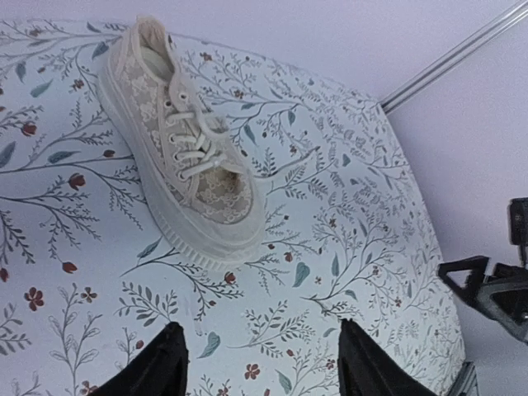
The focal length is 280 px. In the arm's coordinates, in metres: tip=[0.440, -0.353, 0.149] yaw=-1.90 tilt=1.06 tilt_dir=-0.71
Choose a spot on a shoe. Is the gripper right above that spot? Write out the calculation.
Shoe: pixel (204, 201)
Going straight down, the gripper lands at: (161, 329)
Offset right in the picture ≈ 0.010 m
Offset up in the picture ≈ 0.100 m
Picture right, in the arm's axes = (cos(yaw), sin(yaw)) = (cos(-1.90), sin(-1.90)) = (-0.323, -0.946)
Picture up, in the arm's axes = (-sin(yaw), cos(yaw)) = (0.946, -0.323)
Move = offset right × picture right + offset up × picture up = 0.010 × (-0.323, -0.946) + 0.100 × (0.946, -0.323) = (0.091, -0.042) m
Goal = tip + move = (0.440, -0.353) + (0.091, -0.042) = (0.531, -0.395) m
Distance to move = √(0.091² + (-0.042)²) = 0.100 m
Lined up (within 0.02 m)? 0.100 ≥ 0.02, so no
